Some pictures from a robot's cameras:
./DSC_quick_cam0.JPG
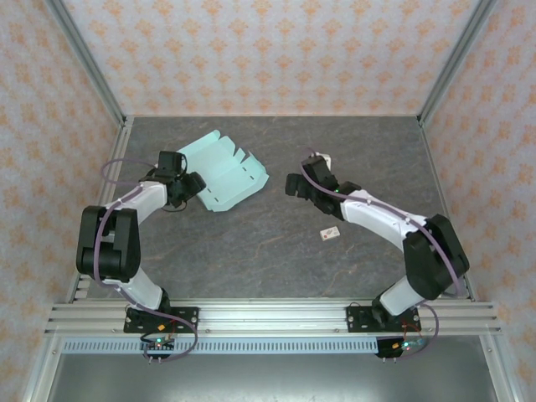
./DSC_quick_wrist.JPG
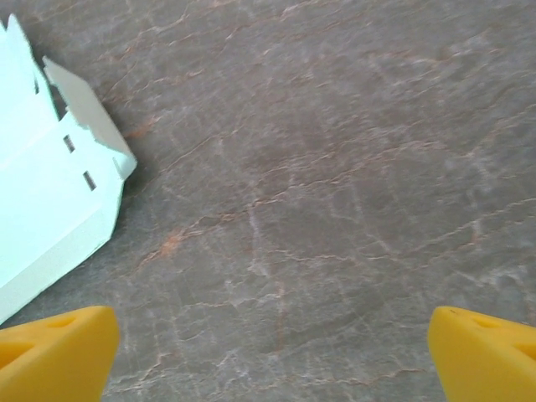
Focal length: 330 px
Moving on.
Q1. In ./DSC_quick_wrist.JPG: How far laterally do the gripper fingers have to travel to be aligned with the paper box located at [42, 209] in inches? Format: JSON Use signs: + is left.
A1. {"left_in": 7}

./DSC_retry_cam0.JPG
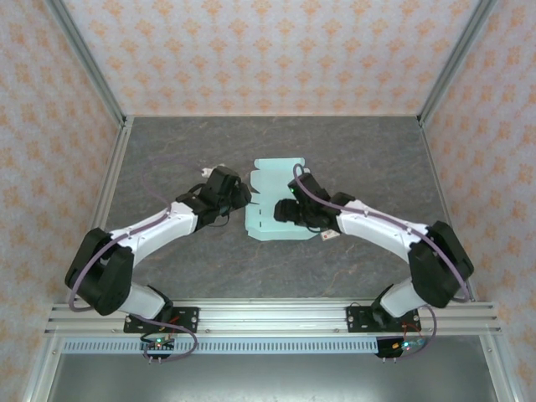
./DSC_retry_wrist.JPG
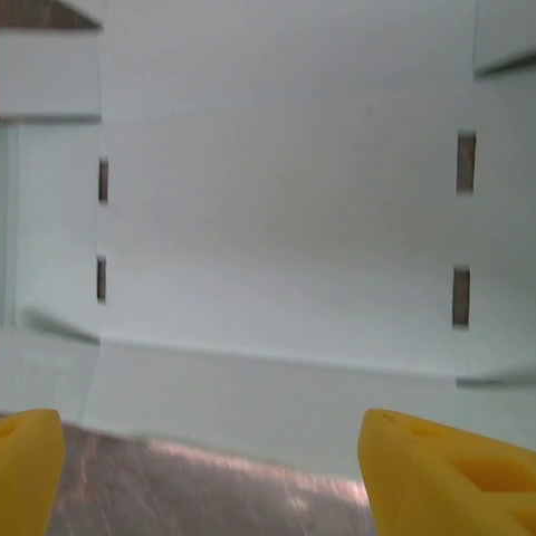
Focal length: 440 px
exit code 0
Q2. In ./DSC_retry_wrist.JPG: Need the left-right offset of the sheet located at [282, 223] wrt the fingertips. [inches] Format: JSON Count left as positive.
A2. {"left_in": -1}

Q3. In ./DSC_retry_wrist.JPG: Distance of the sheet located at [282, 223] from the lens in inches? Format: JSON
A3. {"result_in": 7}

